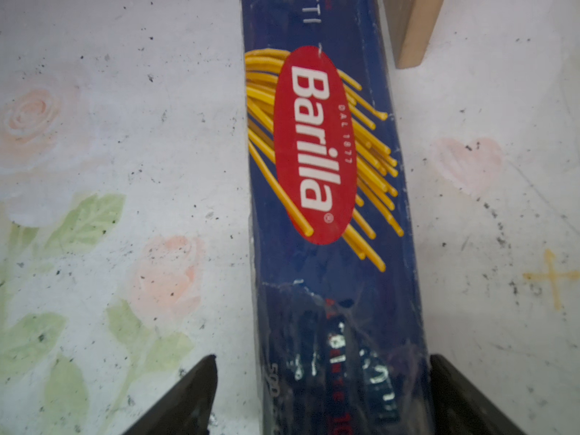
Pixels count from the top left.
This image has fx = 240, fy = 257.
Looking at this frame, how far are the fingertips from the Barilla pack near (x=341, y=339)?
2.5 centimetres
